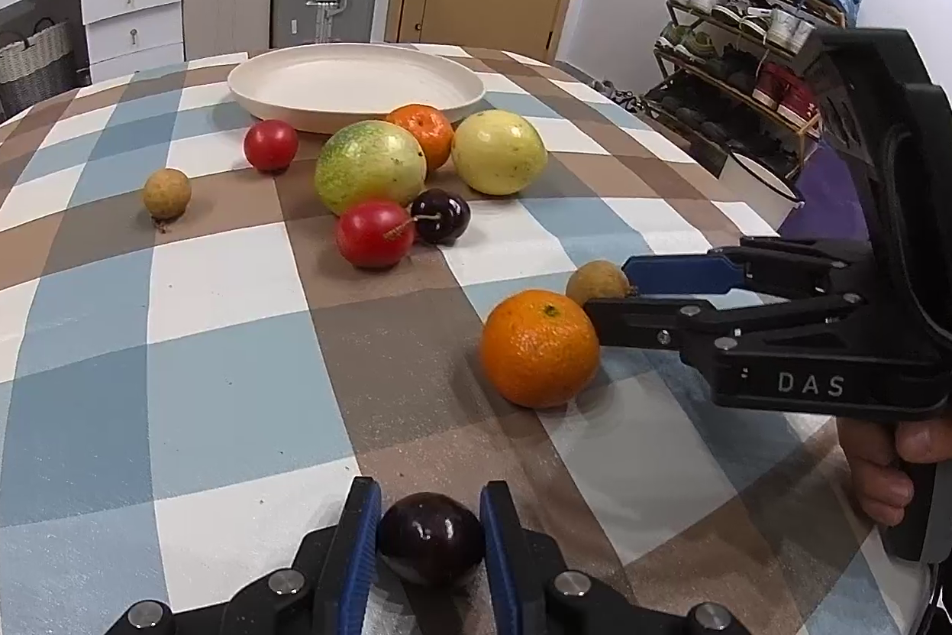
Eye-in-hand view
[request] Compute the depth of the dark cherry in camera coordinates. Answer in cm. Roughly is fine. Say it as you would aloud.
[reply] Ten centimetres
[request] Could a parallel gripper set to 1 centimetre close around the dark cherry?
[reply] No
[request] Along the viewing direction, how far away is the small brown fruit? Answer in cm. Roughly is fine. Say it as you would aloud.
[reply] Nineteen centimetres
